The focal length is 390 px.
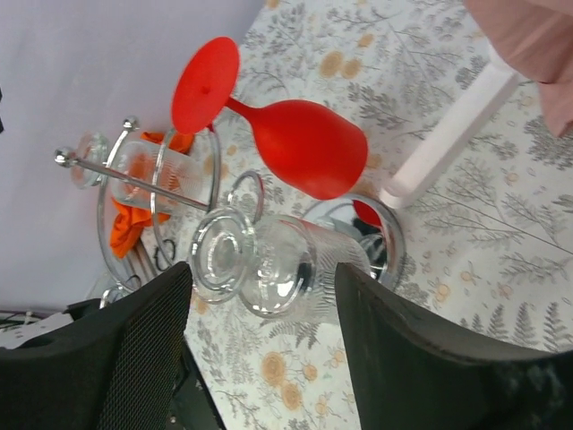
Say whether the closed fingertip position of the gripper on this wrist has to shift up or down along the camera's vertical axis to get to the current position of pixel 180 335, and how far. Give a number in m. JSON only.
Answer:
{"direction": "down", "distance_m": 0.019}

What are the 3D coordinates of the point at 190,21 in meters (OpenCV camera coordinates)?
(-0.172, -0.344, 0.683)

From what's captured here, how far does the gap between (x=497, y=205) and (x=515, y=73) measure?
0.12 m

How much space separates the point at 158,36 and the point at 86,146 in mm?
410

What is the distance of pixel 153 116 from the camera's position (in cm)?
73.8

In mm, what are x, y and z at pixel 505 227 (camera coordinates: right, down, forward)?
(190, 11, 346)

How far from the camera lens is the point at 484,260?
0.35m

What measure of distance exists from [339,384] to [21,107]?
25.33 inches

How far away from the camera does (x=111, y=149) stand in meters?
0.33

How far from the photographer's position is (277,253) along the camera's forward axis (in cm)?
23.1

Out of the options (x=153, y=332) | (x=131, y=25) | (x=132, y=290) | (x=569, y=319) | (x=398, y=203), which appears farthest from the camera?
(x=132, y=290)

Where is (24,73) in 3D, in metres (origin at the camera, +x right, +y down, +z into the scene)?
(-0.418, -0.225, 0.592)

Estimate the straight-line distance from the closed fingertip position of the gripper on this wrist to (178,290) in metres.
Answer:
0.04

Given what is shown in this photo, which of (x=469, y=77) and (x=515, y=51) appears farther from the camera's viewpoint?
(x=469, y=77)

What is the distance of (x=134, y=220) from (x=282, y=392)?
447 mm

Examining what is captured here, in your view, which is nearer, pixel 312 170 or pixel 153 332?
pixel 153 332

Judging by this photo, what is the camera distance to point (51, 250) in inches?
30.57

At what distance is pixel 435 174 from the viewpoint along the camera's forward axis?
15.43 inches

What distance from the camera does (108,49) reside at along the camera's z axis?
2.093 feet

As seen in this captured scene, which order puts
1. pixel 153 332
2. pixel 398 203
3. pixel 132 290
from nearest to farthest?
1. pixel 153 332
2. pixel 398 203
3. pixel 132 290

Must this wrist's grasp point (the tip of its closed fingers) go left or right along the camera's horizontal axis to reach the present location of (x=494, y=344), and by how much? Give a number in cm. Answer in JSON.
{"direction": "right", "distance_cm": 4.6}

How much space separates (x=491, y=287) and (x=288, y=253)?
0.690ft

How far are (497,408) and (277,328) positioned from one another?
450 millimetres

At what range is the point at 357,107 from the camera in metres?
0.49

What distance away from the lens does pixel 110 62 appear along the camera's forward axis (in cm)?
64.9

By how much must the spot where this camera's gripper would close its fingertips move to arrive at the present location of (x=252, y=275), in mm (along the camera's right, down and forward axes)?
(-12, 16, 81)

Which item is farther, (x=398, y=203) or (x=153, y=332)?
(x=398, y=203)
